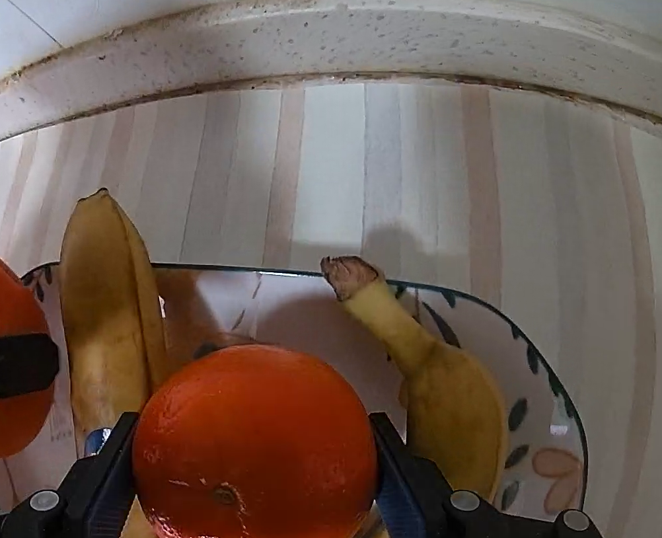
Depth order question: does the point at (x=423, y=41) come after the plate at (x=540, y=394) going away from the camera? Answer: Yes
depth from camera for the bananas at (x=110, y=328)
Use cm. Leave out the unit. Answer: 11.1
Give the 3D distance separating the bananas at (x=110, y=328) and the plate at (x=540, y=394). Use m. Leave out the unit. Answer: 0.138
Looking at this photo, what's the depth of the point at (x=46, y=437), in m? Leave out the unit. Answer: 0.149
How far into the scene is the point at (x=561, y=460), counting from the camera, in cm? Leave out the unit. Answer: 11.1
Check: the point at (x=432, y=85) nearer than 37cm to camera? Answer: Yes
